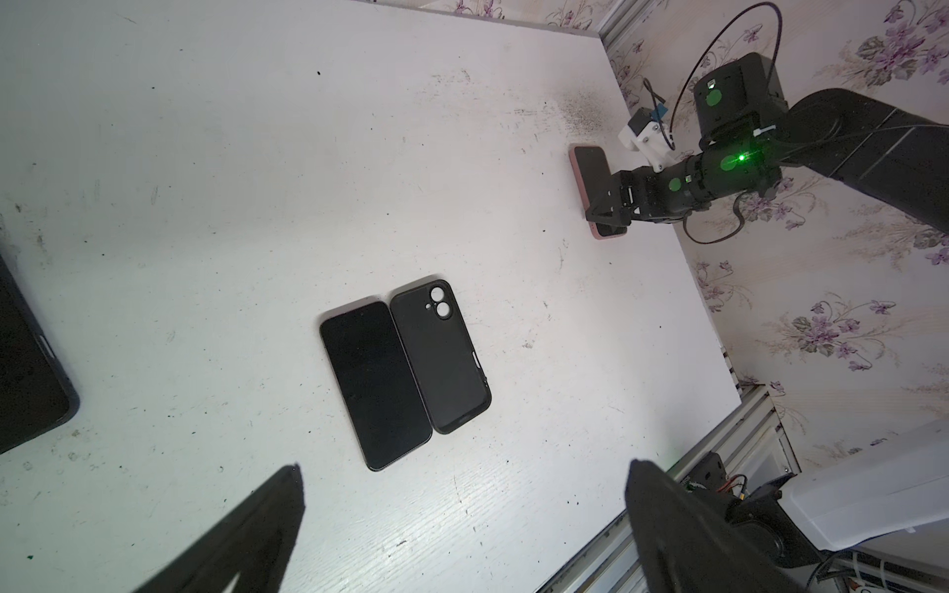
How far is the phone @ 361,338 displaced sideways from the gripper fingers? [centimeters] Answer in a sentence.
Lining my fingers up with the phone @ 361,338 takes a sideways move of 10.5 cm left.
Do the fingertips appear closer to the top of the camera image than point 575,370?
No.
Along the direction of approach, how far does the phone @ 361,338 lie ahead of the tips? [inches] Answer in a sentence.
The forward distance from the fingertips along the tool axis to the phone @ 361,338 is 8.7 in.
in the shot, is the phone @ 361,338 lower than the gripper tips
No.
